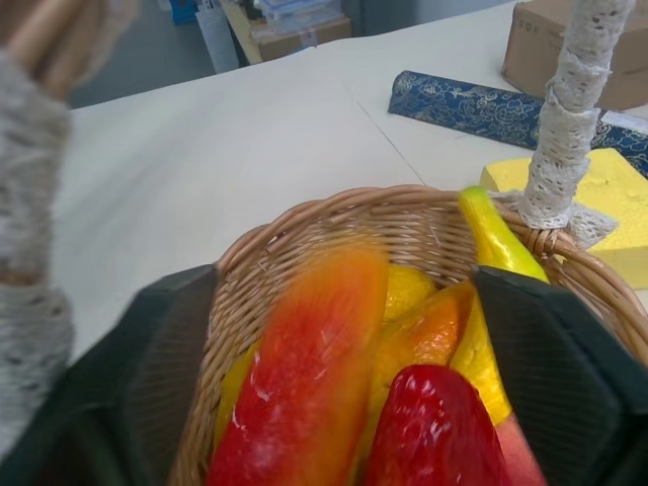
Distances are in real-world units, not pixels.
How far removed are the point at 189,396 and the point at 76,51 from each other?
0.300 feet

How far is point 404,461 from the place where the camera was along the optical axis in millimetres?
118

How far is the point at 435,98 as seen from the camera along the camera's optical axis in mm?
434

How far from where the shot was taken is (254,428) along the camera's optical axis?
0.14 m

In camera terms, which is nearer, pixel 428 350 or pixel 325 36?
pixel 428 350

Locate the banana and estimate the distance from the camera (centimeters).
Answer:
(486, 238), 16.9 centimeters

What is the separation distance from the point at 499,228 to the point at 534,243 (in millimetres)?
35

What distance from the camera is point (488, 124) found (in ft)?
1.35

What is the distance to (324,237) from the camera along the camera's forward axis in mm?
227

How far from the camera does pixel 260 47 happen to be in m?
1.07

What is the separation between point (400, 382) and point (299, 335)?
4.4cm

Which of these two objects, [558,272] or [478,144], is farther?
[478,144]

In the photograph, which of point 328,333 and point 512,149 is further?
point 512,149

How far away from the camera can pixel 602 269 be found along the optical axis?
0.572ft

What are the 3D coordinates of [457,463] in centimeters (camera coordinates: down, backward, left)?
(6.4, -11.5, -4.0)

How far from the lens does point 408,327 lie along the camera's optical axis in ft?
0.63

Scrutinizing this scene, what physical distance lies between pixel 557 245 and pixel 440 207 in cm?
6.3

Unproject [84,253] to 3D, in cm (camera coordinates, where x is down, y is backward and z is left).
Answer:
(1.0, -36.2, 21.4)
